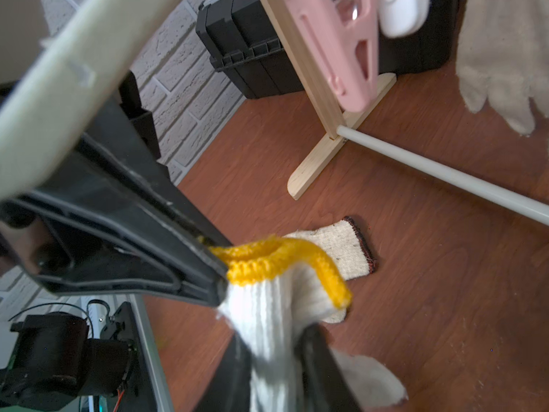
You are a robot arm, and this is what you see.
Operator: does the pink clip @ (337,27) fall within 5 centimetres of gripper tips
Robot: nope
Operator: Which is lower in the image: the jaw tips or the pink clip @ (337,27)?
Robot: the jaw tips
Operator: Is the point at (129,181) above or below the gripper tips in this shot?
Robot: above
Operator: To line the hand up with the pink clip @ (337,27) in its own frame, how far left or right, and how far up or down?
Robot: 2.0 centimetres right and 9.8 centimetres up
